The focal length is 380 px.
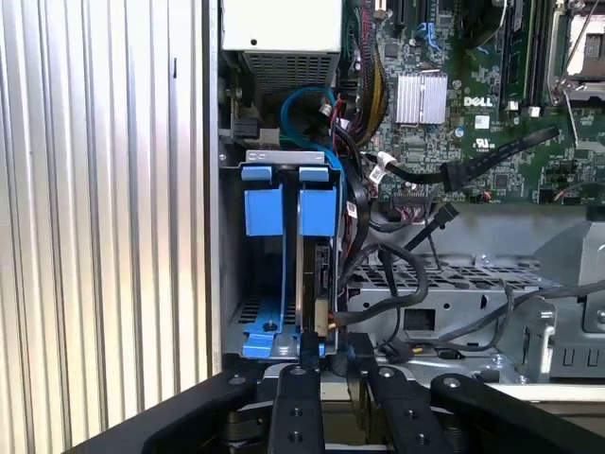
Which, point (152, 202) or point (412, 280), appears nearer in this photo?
point (412, 280)

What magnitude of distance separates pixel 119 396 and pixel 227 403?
1.152 feet

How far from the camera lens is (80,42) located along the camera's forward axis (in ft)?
1.129

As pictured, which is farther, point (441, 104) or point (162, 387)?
point (162, 387)

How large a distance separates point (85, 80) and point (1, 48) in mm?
80

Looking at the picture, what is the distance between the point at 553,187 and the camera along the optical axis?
0.348m

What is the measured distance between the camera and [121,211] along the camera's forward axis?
0.362 m

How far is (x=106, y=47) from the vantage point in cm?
34.6

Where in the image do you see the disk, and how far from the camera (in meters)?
(318,211), 0.213 meters

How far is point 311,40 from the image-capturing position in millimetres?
192

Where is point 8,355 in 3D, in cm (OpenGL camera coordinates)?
(-30.0, -12.6, -37.5)

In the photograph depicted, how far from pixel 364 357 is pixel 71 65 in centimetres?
37.7

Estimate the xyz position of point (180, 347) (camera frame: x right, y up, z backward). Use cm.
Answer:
(-12.6, -11.9, -38.0)

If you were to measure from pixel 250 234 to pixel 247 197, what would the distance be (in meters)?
0.021

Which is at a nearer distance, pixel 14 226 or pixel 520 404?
pixel 520 404

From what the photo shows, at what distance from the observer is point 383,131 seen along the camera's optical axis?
339 millimetres

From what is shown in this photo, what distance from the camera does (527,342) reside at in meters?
0.241

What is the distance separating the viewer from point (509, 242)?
36.7 cm
